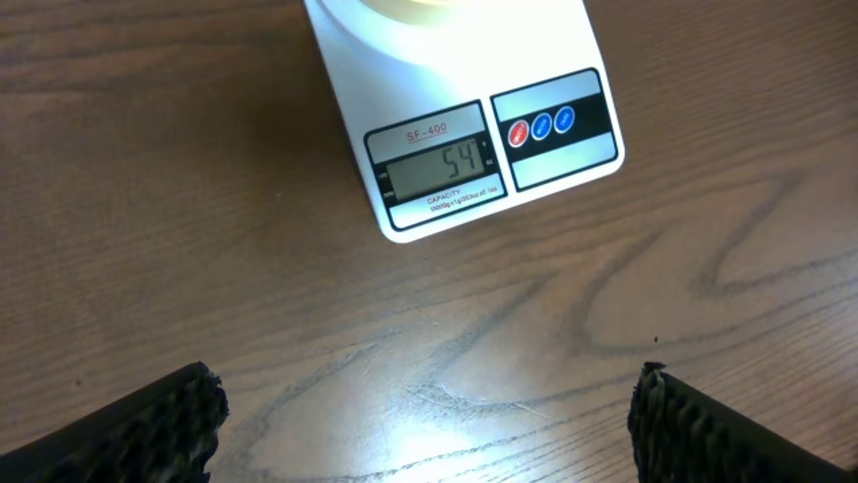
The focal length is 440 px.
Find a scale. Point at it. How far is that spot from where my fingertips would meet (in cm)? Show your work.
Where the fingertips would meet: pixel (427, 396), depth ≈ 9.5 cm
Scale: pixel (472, 89), depth ≈ 23.7 cm
Ahead = object depth − fingertip depth = 23.7 − 9.5 = 14.2 cm
Right of the fingertips ≈ 2.3 cm
Down from the fingertips ≈ -11.7 cm
Straight-line distance = √(ahead² + right² + down²) = √(14.2² + 2.3² + (-11.7)²) = 18.5 cm
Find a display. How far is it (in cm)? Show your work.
Position in the image: (448, 165)
Opposite edges: (391, 184), (479, 155)
Apparent span = √((479 − 391)² + (184 − 155)²) = 93 px
Actual span ≈ 5.1 cm
Distance = focal length × actual span / apparent span = 440 × 5.1 / 93 = 24.1 cm
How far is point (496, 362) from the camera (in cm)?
25.8
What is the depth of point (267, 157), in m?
0.242
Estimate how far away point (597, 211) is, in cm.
27.0
